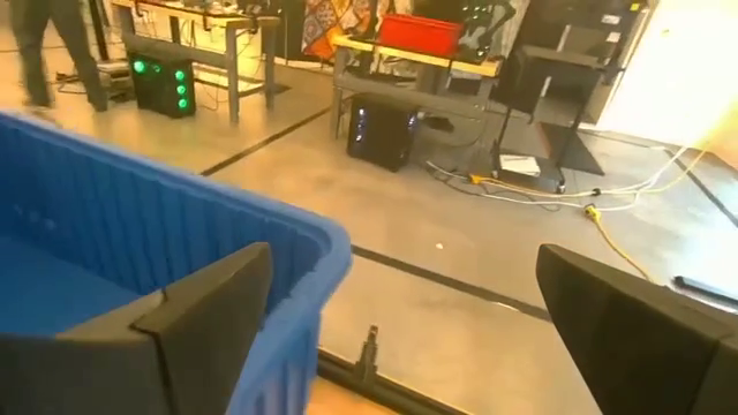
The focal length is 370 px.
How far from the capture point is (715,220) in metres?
3.015

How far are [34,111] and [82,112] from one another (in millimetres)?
317

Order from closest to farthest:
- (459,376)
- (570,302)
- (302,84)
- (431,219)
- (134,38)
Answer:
(570,302) < (459,376) < (431,219) < (134,38) < (302,84)

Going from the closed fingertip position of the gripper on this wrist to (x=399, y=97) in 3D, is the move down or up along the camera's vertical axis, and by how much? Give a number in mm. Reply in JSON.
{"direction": "up", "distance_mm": 862}

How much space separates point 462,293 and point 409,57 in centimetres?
172.6

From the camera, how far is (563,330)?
0.308ft

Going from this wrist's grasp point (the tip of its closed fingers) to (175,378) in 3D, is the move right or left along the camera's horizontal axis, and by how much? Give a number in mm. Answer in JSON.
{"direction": "left", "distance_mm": 45}

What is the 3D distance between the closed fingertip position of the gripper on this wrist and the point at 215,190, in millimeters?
299

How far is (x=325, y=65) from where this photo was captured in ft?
18.786

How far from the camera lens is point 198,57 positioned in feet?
10.514

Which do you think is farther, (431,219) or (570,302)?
(431,219)

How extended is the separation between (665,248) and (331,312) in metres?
2.389

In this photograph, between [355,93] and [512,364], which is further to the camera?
[355,93]

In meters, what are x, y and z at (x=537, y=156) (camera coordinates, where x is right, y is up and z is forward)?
(1.621, 0.468, 3.520)

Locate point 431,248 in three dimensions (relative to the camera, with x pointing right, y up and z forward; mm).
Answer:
(374, -247, 2154)

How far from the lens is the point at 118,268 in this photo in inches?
18.83

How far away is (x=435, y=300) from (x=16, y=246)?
1565 mm

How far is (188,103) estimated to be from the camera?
11.105 ft

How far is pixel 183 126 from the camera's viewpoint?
125.64 inches

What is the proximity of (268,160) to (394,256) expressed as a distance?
134.7 centimetres

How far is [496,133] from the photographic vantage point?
10.797 ft

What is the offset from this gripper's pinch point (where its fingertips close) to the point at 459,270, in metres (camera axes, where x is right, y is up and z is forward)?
(0.492, -0.333, 1.913)

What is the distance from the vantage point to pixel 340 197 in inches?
98.58

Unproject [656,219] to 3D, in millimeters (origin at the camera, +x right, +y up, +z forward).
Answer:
(2272, -110, 2891)

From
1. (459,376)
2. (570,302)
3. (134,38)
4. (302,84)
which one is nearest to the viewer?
(570,302)

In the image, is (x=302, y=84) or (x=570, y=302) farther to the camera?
(x=302, y=84)

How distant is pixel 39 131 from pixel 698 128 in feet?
18.866
